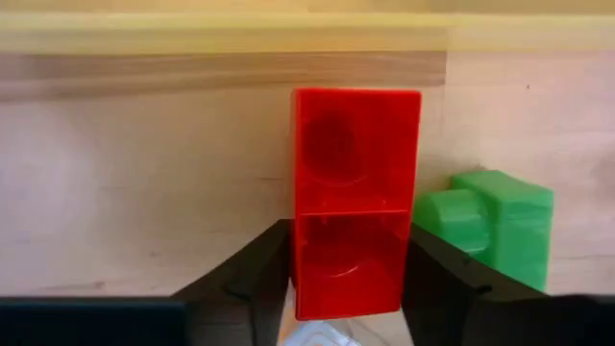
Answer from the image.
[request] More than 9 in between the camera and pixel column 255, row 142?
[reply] No.
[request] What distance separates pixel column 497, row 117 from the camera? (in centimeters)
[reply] 12.2 cm from the camera.
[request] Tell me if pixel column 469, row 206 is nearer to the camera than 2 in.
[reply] No.
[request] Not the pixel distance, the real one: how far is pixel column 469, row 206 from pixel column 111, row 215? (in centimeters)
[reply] About 12.3 cm.
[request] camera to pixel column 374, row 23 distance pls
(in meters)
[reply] About 0.106 m.
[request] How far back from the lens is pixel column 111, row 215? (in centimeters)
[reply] 10.7 cm, roughly.
